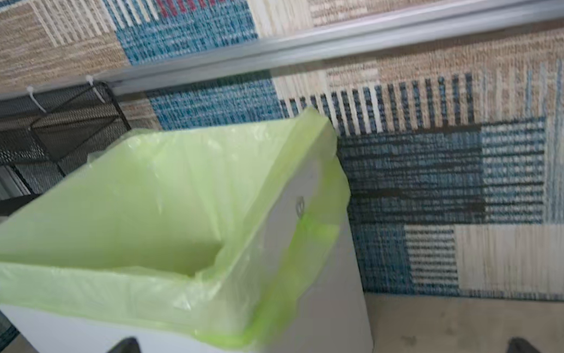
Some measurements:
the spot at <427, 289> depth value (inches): 22.0
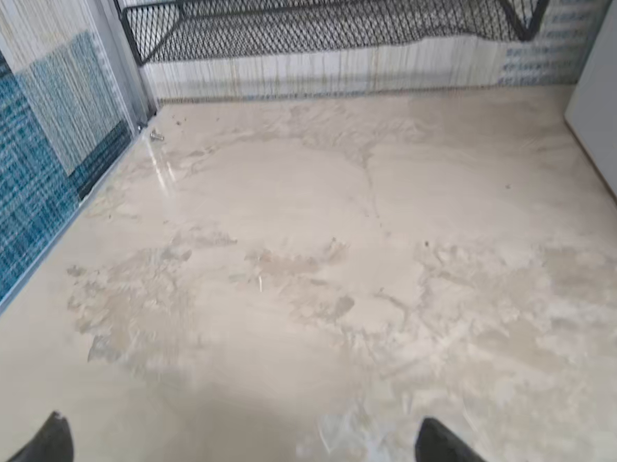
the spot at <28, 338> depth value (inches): 8.0
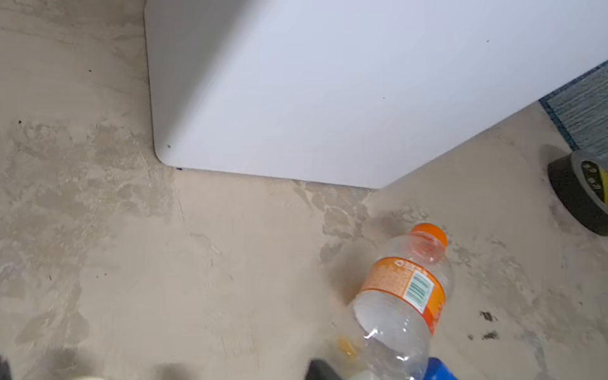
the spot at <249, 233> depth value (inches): 15.4
